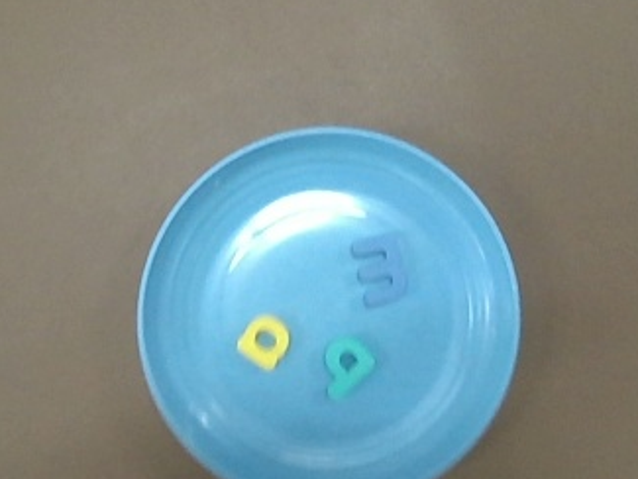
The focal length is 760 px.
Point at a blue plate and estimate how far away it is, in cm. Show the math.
Pixel: (328, 289)
Edges: (194, 455), (465, 184)
Apparent size = √((465 − 194)² + (455 − 184)²) = 383 px
Physical size ≈ 19.8 cm
Depth = focal length × physical size ÷ apparent size = 760 × 19.8 ÷ 383 = 39.3 cm
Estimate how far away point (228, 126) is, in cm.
41.4
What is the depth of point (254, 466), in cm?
40.1
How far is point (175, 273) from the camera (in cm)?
40.2
